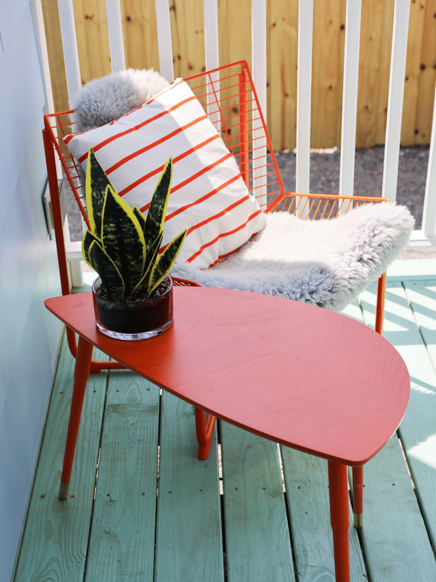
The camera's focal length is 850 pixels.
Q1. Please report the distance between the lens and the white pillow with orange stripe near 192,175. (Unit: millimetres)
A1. approx. 2097 millimetres

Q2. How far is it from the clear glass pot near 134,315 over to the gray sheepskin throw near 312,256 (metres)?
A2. approx. 0.617 metres

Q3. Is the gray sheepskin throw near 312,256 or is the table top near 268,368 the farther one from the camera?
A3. the gray sheepskin throw

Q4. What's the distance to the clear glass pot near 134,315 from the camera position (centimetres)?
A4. approx. 154.0 centimetres

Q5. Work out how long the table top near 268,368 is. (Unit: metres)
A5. approx. 0.655 metres

